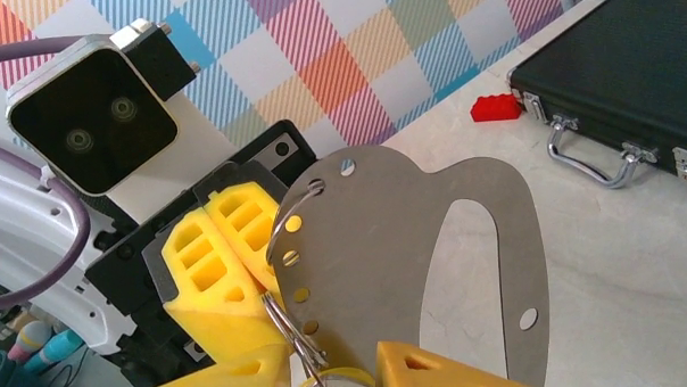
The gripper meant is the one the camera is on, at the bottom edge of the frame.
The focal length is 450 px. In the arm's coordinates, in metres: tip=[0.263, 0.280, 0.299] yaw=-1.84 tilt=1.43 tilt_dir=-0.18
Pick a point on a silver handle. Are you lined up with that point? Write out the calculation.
Silver handle: at (634, 155)
Going straight down, the gripper lands: below the picture
Error right in the picture ~ 0.179 m
Error up in the picture ~ 0.299 m
Picture right, in the arm's axes = (cos(yaw), sin(yaw)) = (cos(-1.84), sin(-1.84)) = (-0.266, -0.964)
Picture up, in the arm's axes = (-sin(yaw), cos(yaw)) = (0.964, -0.266)
Move = error right * picture right + error up * picture up = 0.179 * (-0.266, -0.964) + 0.299 * (0.964, -0.266) = (0.241, -0.252) m
New position = tip + move = (0.263, 0.280) + (0.241, -0.252) = (0.504, 0.028) m
Distance to move = sqrt(0.241**2 + (-0.252)**2) = 0.349 m
Lined up (within 0.02 m)? 0.349 >= 0.02, so no
